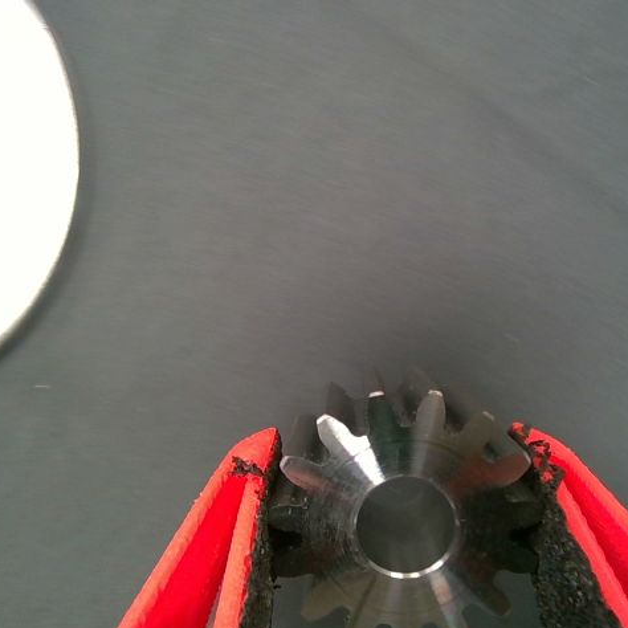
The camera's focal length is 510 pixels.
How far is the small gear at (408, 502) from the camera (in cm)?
7.9
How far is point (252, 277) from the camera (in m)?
0.143
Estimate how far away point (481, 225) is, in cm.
14.5
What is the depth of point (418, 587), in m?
0.078
